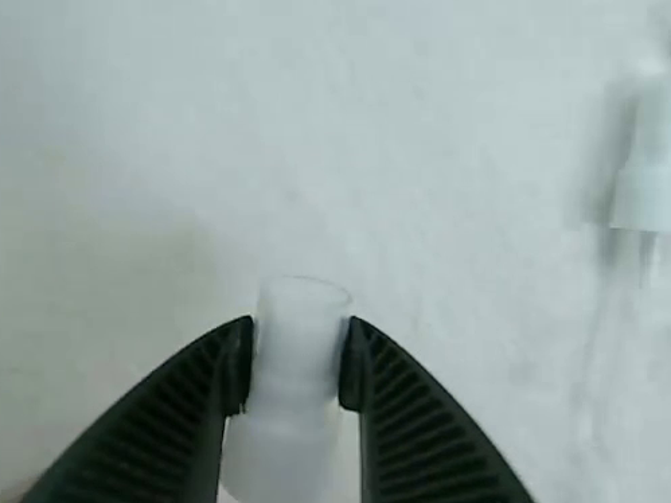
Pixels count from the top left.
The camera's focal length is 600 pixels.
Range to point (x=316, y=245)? Its depth is about 19.6cm.
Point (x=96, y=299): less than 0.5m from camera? Yes.
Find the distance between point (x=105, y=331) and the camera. Point (x=105, y=331) sits about 21.2cm away.
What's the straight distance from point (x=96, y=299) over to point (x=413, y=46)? Straight line: 13.5cm.
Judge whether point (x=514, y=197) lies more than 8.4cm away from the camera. Yes.
